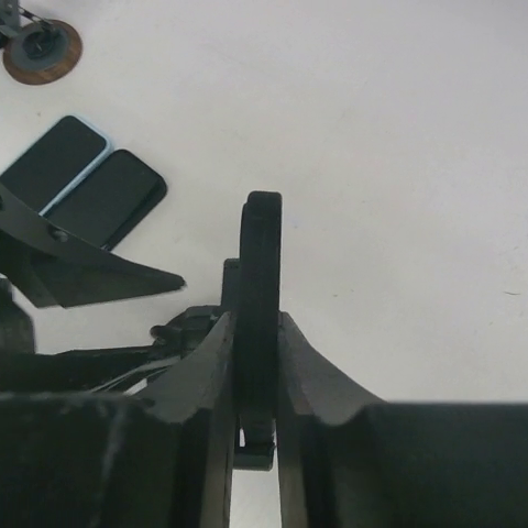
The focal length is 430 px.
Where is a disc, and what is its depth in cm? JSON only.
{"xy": [42, 65], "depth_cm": 48.5}
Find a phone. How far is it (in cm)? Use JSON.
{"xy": [58, 162], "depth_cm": 44.2}
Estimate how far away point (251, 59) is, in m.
0.49
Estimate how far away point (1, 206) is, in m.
0.15
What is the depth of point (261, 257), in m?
0.12
